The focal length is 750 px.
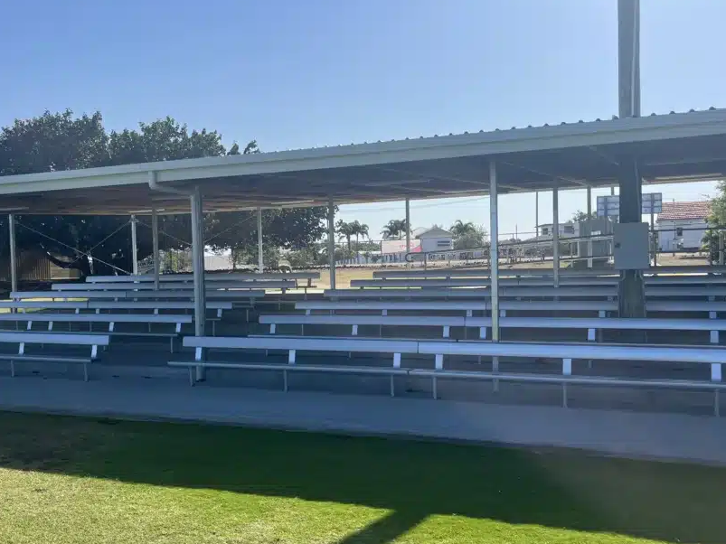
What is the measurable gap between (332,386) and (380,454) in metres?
2.89

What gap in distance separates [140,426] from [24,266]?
26.9 metres

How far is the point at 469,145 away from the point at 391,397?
2881mm

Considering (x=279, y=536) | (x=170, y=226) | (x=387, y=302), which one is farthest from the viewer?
(x=170, y=226)

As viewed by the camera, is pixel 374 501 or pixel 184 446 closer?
pixel 374 501

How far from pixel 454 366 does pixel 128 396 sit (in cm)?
406

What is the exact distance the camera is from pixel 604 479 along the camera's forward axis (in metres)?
5.31

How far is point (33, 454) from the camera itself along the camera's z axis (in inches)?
252

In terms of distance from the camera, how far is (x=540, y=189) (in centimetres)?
1330

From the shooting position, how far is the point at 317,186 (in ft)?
37.3

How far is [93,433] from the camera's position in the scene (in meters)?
7.12

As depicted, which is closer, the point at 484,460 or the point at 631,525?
the point at 631,525

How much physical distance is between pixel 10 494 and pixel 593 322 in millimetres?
6335

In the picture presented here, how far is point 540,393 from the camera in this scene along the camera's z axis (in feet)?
26.6

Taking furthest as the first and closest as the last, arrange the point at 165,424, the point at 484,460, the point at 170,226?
the point at 170,226 > the point at 165,424 > the point at 484,460

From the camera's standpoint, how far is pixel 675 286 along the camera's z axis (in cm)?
1207

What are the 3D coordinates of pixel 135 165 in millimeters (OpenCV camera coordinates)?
(-2846, -1324, 9371)

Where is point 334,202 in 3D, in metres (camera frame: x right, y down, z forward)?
(-0.54, -1.34, 14.55)

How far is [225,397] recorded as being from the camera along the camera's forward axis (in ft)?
28.1

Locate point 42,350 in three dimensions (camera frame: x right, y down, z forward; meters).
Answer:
(-5.51, 1.34, 12.76)

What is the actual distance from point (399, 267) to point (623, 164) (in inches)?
905

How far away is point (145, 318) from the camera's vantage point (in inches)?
458

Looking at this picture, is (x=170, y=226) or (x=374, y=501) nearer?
(x=374, y=501)
